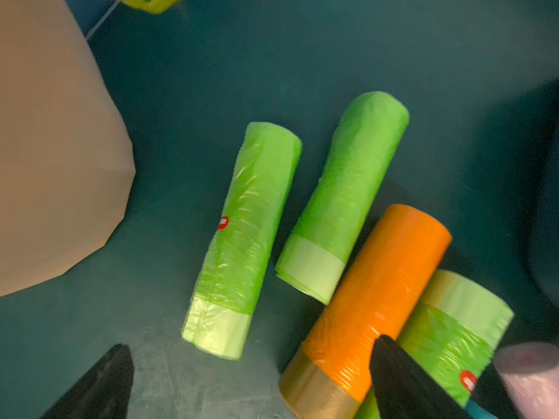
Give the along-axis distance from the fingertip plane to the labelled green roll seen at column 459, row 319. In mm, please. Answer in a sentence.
Counting only the direction the gripper points, the labelled green roll seen at column 459, row 319 is ahead of the jaw tips by 56 mm.

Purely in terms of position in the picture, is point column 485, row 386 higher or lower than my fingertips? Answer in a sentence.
In the picture, point column 485, row 386 appears lower than the fingertips.

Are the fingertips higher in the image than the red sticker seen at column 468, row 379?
Yes.

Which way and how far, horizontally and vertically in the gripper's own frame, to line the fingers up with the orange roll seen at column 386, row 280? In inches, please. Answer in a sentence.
To line the gripper up with the orange roll seen at column 386, row 280 in its own frame, it should move 3.5 in to the right and 1.9 in down.

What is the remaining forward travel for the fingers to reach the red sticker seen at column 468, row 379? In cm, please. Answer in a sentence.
The fingertips would come level with the red sticker seen at column 468, row 379 after a forward move of 3.8 cm.

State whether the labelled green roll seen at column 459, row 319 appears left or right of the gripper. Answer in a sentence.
Measured against the claw, the labelled green roll seen at column 459, row 319 lies right.

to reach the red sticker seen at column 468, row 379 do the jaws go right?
Yes.

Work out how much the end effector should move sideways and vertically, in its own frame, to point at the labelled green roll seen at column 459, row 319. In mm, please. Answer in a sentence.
In the gripper's own frame, pointing the fingers straight at the labelled green roll seen at column 459, row 319 calls for a shift of 129 mm to the right and 58 mm down.

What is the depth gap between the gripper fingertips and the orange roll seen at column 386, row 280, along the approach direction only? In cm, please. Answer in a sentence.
The orange roll seen at column 386, row 280 lies ahead of the gripper tips, along the gripper axis, by 7.5 cm.

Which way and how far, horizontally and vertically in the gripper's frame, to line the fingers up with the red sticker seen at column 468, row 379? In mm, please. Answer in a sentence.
To line the gripper up with the red sticker seen at column 468, row 379 in its own frame, it should move 131 mm to the right and 83 mm down.

